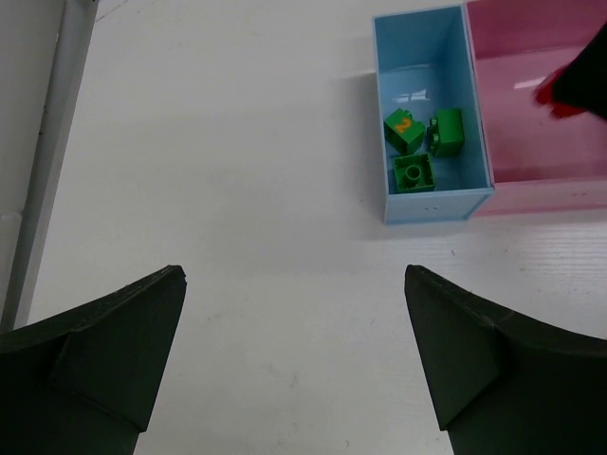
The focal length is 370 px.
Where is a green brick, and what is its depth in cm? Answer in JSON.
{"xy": [446, 130], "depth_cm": 31.6}
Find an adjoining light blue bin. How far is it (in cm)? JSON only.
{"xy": [422, 49], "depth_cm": 34.7}
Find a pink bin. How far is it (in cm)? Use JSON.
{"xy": [548, 163], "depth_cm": 32.6}
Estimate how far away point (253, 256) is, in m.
0.35
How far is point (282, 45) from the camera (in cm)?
40.7
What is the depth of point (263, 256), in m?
0.35
